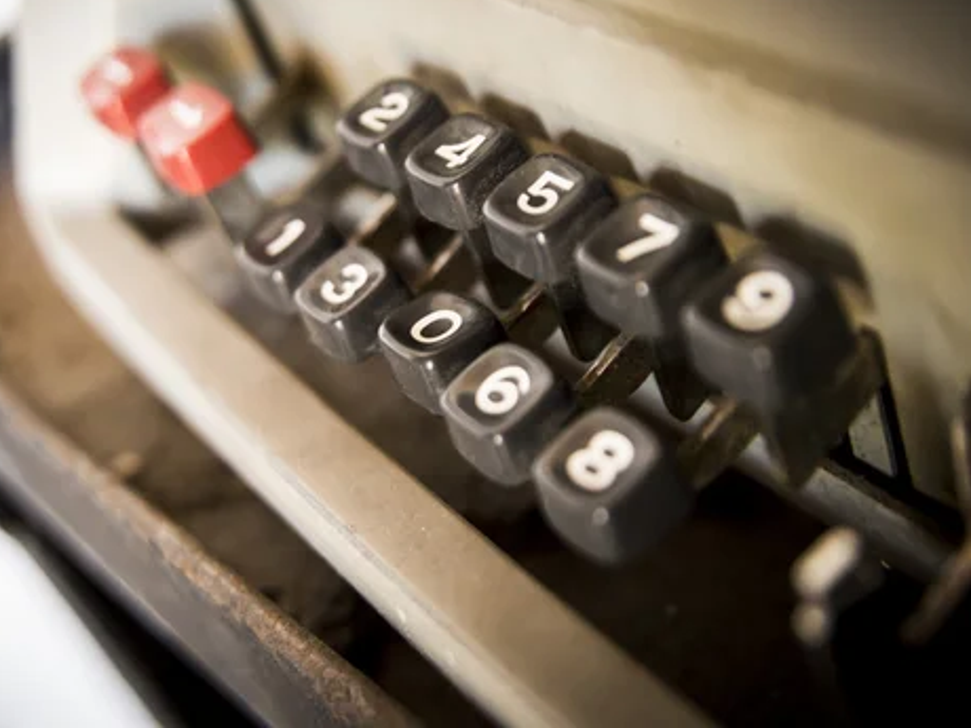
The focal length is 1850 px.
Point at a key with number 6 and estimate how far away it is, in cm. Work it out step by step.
Pixel: (505, 412)
Endpoints: (482, 473), (528, 351)
Span in the image = √((528 - 482)² + (473 - 351)²) = 130 px
True span ≈ 1.2 cm
Distance from the camera = focal length × true span / span in the image = 1850 × 1.2 / 130 = 17.1 cm
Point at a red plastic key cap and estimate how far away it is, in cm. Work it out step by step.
Pixel: (195, 138)
Endpoints: (153, 106), (241, 169)
Span in the image = √((241 - 153)² + (169 - 106)²) = 108 px
True span ≈ 1.3 cm
Distance from the camera = focal length × true span / span in the image = 1850 × 1.3 / 108 = 22.3 cm
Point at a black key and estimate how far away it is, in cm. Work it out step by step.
Pixel: (653, 285)
Endpoints: (634, 199), (680, 418)
Span in the image = √((680 - 634)² + (418 - 199)²) = 224 px
True span ≈ 2.0 cm
Distance from the camera = focal length × true span / span in the image = 1850 × 2.0 / 224 = 16.5 cm
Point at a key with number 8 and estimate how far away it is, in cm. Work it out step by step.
Pixel: (611, 486)
Endpoints: (549, 446), (674, 526)
Span in the image = √((674 - 549)² + (526 - 446)²) = 148 px
True span ≈ 1.3 cm
Distance from the camera = focal length × true span / span in the image = 1850 × 1.3 / 148 = 16.2 cm
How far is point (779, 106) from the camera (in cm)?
16.2
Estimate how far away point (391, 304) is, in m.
0.20
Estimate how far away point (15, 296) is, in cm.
27.5
